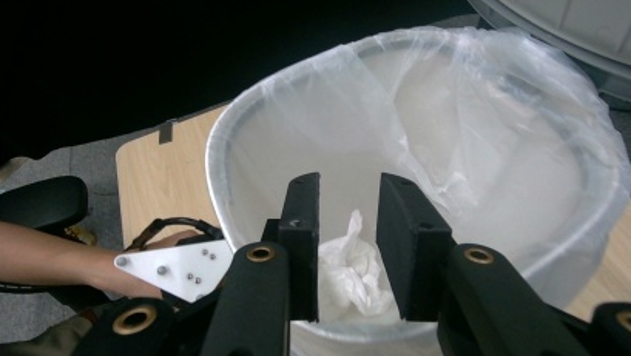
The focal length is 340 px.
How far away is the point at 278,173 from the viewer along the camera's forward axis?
252 millimetres

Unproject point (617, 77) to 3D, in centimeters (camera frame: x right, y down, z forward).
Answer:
(15.2, -5.1, 16.7)

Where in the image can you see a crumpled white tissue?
(352, 272)

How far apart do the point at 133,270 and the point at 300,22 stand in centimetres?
120.5

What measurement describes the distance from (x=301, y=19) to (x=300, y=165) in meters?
1.15

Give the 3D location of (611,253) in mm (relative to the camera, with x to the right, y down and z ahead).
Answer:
(330, 84, 371)

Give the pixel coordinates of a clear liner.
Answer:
(483,90)

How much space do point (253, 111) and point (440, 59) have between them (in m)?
0.14

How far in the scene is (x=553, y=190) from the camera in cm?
19.3

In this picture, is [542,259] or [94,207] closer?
[542,259]

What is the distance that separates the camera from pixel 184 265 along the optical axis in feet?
0.84

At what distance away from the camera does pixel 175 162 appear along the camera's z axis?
522 millimetres

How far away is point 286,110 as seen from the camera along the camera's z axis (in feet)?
0.77

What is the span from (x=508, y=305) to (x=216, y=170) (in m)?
0.16

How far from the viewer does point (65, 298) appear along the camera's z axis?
56.5 centimetres

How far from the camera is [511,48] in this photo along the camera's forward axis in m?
0.20

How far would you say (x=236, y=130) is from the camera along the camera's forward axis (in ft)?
0.70

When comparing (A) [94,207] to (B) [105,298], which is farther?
(A) [94,207]

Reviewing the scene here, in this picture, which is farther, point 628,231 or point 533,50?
point 628,231
